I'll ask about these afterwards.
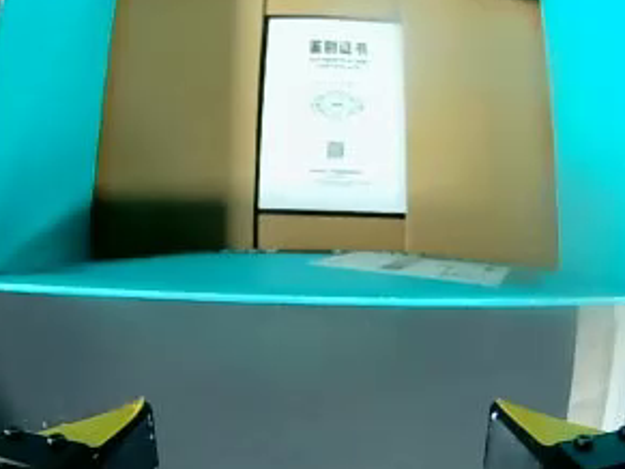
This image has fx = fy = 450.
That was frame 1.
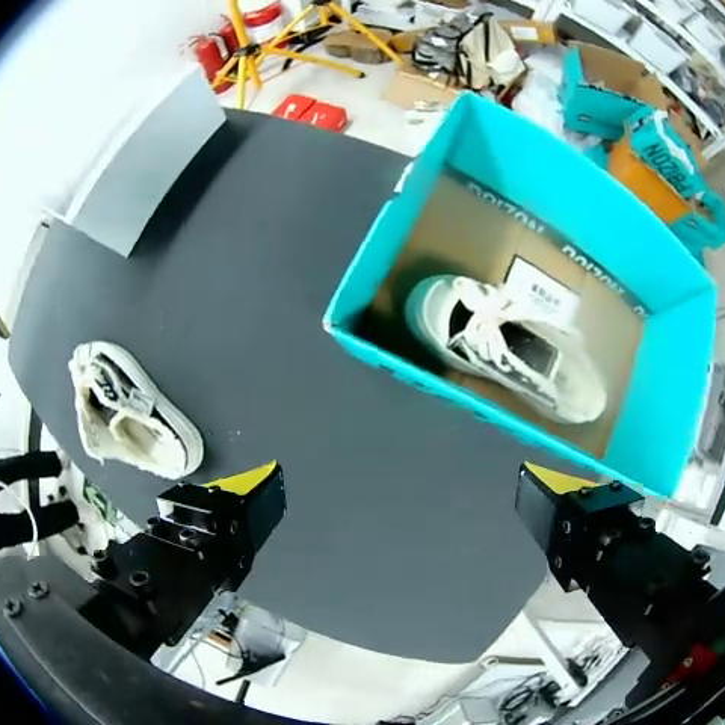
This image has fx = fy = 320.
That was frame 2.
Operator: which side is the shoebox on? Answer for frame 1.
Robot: left
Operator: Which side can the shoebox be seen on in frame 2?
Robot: right
